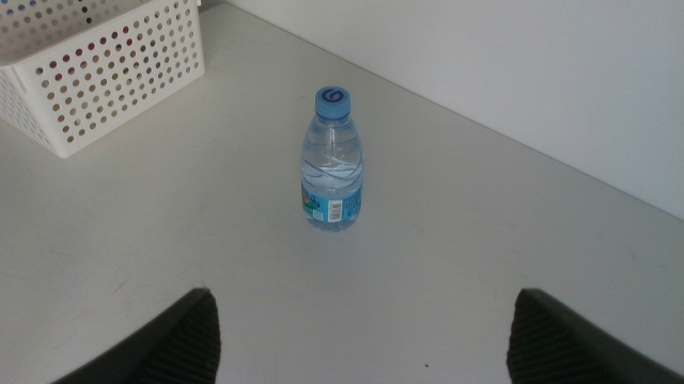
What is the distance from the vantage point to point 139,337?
3.52 inches

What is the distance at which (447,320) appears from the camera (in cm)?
46.9

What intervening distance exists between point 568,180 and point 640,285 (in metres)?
0.151

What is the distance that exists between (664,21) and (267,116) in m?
0.461

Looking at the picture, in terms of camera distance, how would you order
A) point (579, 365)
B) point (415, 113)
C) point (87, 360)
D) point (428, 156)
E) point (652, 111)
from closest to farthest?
point (579, 365)
point (87, 360)
point (652, 111)
point (428, 156)
point (415, 113)

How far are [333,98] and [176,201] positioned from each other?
0.243 metres

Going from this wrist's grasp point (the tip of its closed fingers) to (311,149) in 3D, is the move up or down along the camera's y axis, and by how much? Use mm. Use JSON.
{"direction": "up", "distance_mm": 71}

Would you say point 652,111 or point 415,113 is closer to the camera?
point 652,111

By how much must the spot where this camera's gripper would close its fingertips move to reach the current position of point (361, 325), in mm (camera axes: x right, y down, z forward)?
(13, 97, 343)

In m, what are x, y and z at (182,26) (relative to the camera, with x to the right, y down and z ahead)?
(-0.205, -0.213, 0.624)

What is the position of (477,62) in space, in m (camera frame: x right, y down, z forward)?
(0.171, -0.163, 0.611)

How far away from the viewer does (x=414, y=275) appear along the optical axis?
501 millimetres

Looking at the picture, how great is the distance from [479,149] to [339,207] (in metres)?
0.248

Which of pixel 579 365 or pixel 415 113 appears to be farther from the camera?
pixel 415 113

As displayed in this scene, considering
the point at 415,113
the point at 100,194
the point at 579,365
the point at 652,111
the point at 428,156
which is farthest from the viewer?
the point at 415,113

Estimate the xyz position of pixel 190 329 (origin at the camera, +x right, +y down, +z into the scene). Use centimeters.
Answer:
(-3.0, 2.8, 9.7)

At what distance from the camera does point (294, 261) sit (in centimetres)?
50.7

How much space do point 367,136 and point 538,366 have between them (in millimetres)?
555

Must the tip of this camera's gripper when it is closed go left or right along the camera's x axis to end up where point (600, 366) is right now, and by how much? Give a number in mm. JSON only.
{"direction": "right", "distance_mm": 37}

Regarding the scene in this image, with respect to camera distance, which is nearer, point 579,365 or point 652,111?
point 579,365

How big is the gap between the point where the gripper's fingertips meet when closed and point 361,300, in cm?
37.0

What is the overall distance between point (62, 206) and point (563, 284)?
549 millimetres

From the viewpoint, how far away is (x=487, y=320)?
47.0cm

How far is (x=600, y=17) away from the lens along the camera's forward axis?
49.1 centimetres

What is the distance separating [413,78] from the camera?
693 millimetres

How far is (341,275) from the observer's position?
0.498m

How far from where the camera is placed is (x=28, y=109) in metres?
0.516
